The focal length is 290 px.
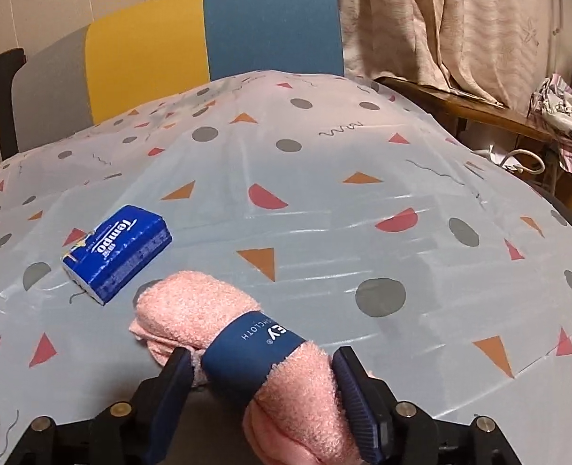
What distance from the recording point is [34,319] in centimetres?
14.4

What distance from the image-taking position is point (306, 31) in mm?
674

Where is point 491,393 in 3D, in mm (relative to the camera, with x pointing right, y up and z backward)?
(113, -79, -107)

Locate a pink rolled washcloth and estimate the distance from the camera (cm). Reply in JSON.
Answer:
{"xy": [189, 306], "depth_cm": 11.5}

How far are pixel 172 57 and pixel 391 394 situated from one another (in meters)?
0.871

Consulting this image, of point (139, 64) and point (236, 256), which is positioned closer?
point (236, 256)

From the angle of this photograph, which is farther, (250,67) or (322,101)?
(250,67)

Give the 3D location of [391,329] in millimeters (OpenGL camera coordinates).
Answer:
(58, -51, -144)

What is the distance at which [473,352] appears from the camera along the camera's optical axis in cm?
12.7

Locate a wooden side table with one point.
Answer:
[499, 114]

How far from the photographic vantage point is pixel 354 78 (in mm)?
708

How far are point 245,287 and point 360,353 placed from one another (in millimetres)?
78

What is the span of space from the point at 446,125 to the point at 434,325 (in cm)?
68.3

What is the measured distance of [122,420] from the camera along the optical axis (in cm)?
5.8

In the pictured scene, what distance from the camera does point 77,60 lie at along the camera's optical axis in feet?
1.974

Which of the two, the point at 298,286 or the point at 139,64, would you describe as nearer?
the point at 298,286

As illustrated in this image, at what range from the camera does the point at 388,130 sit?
0.341 metres

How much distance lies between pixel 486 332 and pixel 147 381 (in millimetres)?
180

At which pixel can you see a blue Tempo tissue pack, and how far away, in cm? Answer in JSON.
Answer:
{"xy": [118, 252], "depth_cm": 16.5}

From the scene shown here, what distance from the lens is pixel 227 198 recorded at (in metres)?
0.239

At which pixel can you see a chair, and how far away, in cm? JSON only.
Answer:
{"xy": [212, 34], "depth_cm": 64.6}
